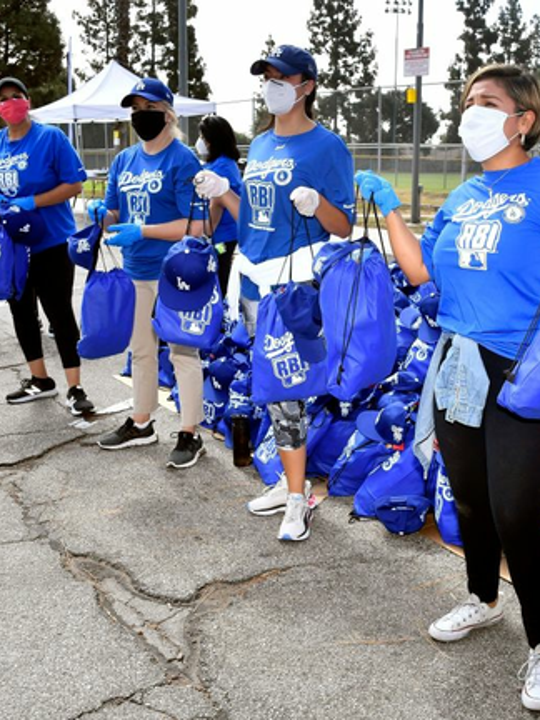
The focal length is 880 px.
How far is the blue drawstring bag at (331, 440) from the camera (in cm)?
451.2
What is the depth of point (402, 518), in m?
3.889
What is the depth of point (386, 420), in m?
4.035
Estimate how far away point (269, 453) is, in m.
4.473
